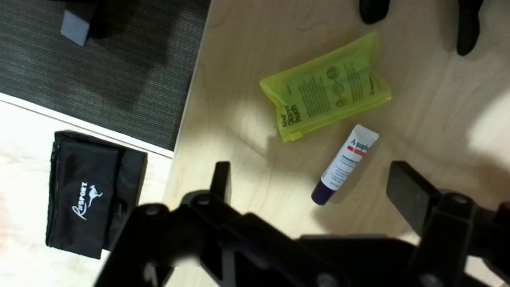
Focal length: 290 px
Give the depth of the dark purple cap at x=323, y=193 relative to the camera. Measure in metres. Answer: 0.27 metres
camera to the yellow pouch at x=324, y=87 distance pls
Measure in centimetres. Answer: 23 centimetres
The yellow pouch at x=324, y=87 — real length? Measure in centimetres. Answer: 8 centimetres
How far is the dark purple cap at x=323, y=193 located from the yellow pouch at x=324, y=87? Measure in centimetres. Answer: 10 centimetres
